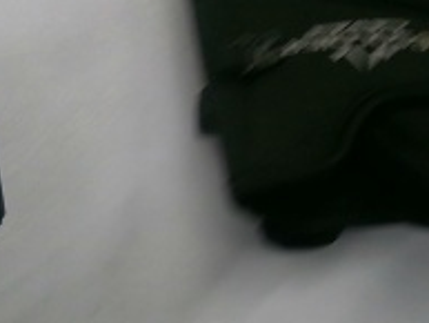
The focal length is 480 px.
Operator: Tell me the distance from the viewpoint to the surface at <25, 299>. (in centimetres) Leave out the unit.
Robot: 12.5
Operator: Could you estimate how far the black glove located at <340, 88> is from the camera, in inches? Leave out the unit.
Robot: 4.9
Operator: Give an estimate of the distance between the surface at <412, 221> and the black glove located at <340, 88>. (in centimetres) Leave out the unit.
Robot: 5.5
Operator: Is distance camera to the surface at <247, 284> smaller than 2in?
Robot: no
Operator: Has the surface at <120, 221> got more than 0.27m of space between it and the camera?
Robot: no
